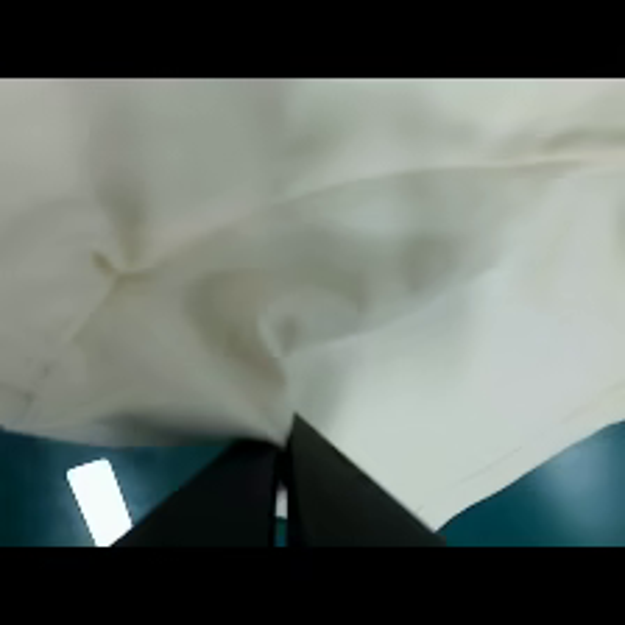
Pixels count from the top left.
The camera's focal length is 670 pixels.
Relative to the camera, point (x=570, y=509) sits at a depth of 262 mm.
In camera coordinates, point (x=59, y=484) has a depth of 180 mm.
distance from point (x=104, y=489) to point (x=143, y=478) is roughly 11 mm
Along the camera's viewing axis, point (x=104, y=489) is 185 mm out.
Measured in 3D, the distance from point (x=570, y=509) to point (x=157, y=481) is 166 mm.
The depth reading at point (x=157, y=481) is 189 mm.
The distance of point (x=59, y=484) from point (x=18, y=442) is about 19 mm.
